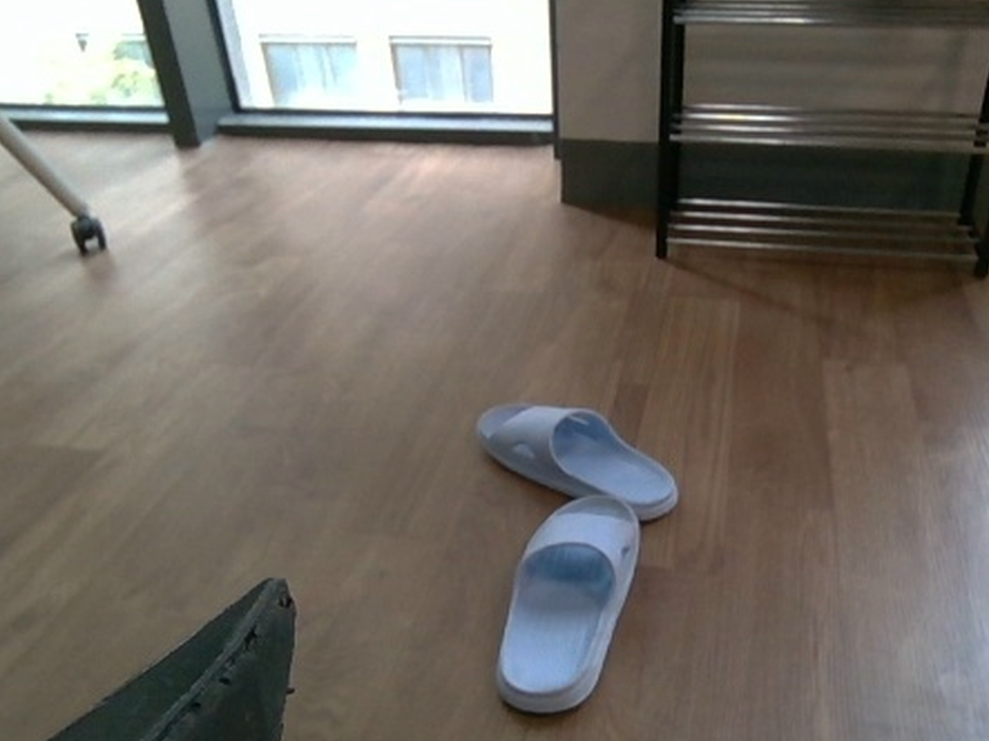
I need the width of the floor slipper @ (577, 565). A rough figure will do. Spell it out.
Nine centimetres
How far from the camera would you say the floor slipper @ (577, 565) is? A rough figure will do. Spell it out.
Seventy-seven centimetres
